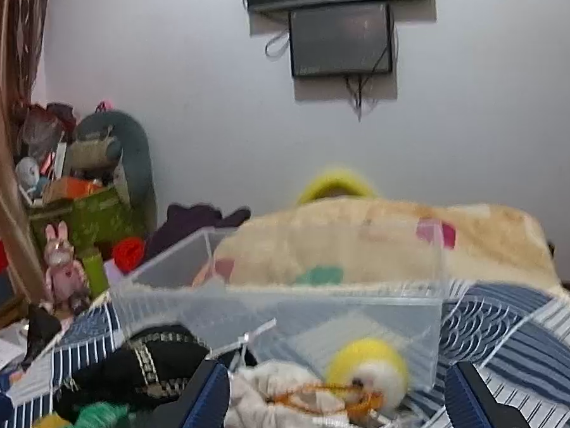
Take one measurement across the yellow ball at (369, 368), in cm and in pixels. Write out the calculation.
Physical span ≈ 4.6 cm
Opposite edges: (337, 352), (407, 387)
Span in the image = sqrt((407 - 337)^2 + (387 - 352)^2) = 78 px
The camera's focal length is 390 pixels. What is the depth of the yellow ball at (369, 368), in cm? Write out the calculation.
Distance from the camera = focal length * physical span / span in the image = 390 * 4.6 / 78 = 23.0 cm
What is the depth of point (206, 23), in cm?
139.1
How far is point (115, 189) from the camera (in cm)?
154.6
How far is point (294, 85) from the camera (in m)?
1.468
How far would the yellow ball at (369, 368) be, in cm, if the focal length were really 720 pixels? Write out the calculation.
Distance from the camera = focal length * physical span / span in the image = 720 * 4.6 / 78 = 42.5 cm
